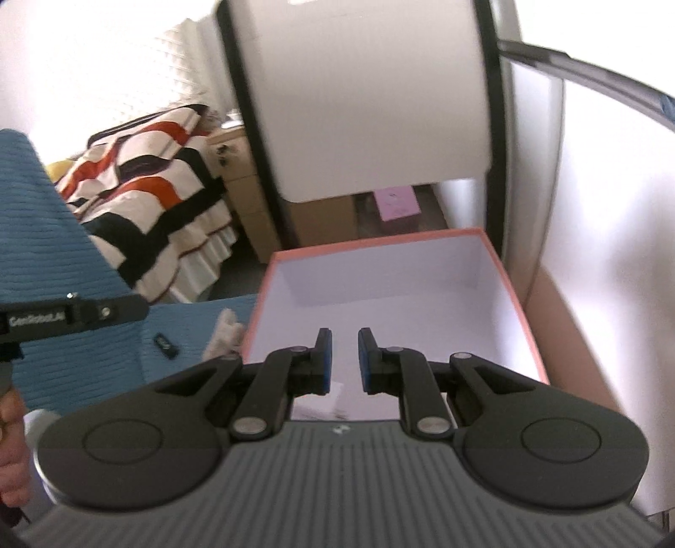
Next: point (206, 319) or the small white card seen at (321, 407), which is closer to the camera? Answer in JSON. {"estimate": "small white card seen at (321, 407)"}
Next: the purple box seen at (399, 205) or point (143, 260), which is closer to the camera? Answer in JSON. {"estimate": "point (143, 260)"}
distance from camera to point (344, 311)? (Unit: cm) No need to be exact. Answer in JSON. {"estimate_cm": 50}
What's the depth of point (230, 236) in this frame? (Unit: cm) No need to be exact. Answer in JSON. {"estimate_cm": 113}
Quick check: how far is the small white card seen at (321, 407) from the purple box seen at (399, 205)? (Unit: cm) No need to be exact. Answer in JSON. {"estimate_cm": 99}
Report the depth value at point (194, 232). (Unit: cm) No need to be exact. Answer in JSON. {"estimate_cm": 86}
